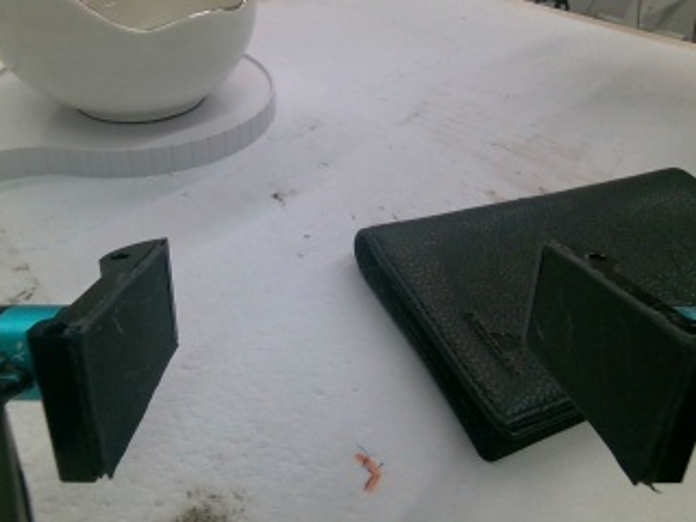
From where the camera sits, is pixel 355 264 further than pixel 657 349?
Yes

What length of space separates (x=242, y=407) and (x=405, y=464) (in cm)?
5.1

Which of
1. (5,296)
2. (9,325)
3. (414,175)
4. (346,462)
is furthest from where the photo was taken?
(414,175)

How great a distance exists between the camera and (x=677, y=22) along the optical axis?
7.974ft

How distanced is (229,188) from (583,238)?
0.16m

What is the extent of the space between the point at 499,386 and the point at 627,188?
15.1cm

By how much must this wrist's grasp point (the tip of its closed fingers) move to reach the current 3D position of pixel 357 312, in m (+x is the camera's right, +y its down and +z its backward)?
(0.003, 0.013, -0.068)

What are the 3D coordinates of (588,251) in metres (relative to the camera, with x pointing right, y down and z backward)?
(0.097, -0.004, -0.200)

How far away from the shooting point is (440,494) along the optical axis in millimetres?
134

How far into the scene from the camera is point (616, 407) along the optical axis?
8.1cm

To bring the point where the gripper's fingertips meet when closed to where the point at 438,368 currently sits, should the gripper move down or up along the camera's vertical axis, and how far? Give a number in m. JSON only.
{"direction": "down", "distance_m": 0.029}

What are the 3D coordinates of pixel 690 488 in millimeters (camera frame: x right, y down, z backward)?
(100, 67, -148)

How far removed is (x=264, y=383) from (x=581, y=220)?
0.511ft

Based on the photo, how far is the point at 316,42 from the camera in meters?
0.41

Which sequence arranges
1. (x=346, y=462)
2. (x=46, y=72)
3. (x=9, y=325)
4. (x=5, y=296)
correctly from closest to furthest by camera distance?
(x=9, y=325) → (x=346, y=462) → (x=5, y=296) → (x=46, y=72)

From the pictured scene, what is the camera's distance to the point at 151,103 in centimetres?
22.1

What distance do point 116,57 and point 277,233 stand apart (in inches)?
4.05

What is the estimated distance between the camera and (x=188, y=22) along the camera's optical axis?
0.20m

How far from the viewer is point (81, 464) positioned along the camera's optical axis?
0.07 metres

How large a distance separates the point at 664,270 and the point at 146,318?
7.78 inches

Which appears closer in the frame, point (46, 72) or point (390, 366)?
point (390, 366)

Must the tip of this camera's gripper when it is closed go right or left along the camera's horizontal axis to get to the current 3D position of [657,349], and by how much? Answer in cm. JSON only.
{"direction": "right", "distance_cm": 4.5}

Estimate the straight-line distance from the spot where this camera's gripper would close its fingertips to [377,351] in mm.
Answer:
61

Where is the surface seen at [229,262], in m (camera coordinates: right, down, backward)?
(-0.049, 0.000, -0.191)

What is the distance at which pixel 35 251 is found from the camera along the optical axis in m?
0.18

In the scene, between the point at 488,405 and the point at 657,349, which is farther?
the point at 488,405

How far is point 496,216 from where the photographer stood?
20.9 centimetres
